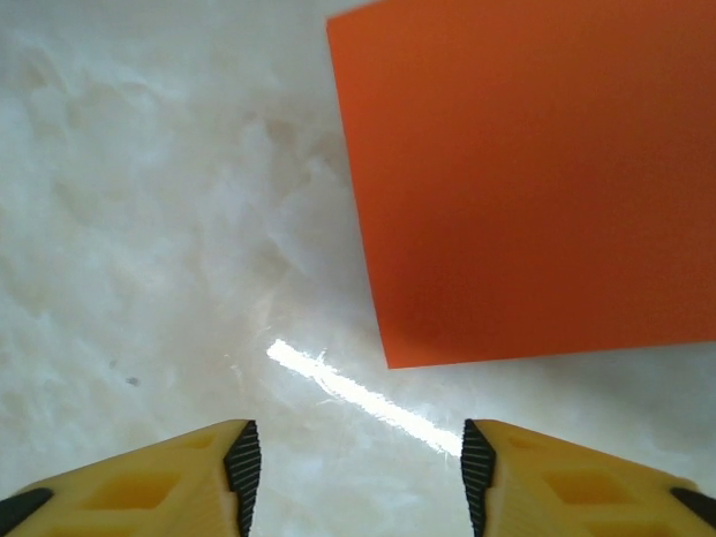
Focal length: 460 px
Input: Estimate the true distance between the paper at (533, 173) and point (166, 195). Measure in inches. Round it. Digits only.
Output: 4
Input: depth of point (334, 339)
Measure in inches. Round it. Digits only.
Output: 5
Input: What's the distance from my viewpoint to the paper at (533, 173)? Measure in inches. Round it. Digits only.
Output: 4
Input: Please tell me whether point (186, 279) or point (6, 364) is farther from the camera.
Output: point (6, 364)
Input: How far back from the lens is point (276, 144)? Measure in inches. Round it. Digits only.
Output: 5
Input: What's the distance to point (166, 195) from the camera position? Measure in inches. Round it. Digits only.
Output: 6
